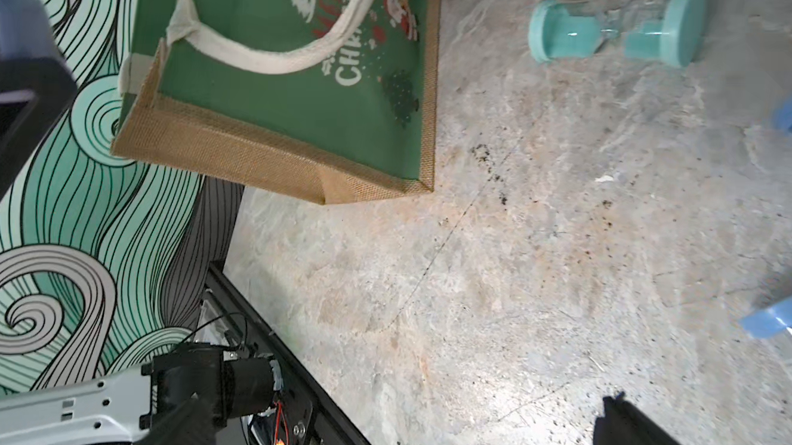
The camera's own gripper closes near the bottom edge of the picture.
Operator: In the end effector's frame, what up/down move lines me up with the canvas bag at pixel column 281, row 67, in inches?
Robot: up 1.7
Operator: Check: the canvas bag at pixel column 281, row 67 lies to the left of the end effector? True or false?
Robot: true
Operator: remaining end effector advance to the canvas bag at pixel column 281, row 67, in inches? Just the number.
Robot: 7.8
